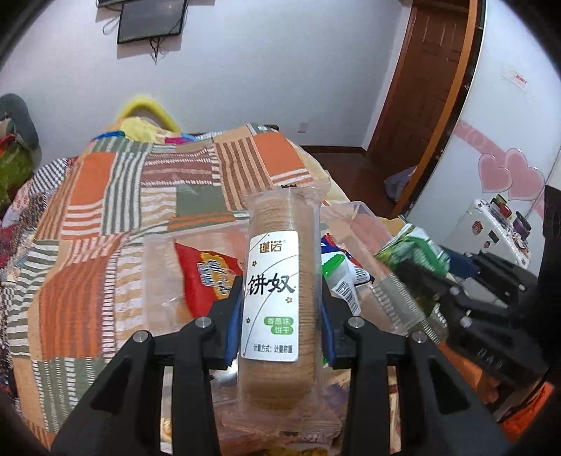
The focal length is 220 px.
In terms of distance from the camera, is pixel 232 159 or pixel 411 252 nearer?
pixel 411 252

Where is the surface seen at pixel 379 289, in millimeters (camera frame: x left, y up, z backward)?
(-127, -79, -249)

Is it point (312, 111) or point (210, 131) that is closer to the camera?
point (210, 131)

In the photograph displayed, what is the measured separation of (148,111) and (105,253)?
120.3 cm

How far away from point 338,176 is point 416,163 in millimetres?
748

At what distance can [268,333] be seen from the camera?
0.080 meters

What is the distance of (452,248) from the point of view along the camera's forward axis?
2.179ft

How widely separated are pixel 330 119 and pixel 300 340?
2.000m

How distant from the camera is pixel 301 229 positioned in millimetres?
105

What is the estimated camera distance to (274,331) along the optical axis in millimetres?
80

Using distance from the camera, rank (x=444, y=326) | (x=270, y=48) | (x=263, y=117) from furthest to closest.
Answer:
1. (x=263, y=117)
2. (x=270, y=48)
3. (x=444, y=326)

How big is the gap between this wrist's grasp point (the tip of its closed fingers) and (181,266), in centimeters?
8.5

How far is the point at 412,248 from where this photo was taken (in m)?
0.132

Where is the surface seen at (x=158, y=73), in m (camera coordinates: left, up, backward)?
(0.739, 0.926, -0.896)

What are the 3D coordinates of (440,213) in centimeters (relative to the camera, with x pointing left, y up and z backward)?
(-91.5, 7.8, -99.2)

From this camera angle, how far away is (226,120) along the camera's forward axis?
1.367m

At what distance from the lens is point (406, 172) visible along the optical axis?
150.7 centimetres

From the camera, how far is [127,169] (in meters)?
0.420

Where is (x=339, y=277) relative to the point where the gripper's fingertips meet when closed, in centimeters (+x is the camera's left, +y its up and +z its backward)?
(-5.1, -0.9, -5.1)

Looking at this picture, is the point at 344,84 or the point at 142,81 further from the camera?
the point at 344,84

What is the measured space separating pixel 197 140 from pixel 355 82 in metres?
1.643

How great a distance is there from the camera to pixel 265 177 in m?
0.531

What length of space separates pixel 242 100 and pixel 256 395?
5.198 ft

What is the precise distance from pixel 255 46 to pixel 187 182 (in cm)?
121.5

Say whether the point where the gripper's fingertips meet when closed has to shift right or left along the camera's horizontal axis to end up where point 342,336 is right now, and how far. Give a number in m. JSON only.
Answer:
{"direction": "right", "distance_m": 0.024}

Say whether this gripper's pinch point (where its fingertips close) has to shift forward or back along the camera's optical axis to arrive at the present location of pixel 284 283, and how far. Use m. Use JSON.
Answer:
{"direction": "back", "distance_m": 0.040}

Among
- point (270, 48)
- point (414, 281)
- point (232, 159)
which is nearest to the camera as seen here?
point (414, 281)
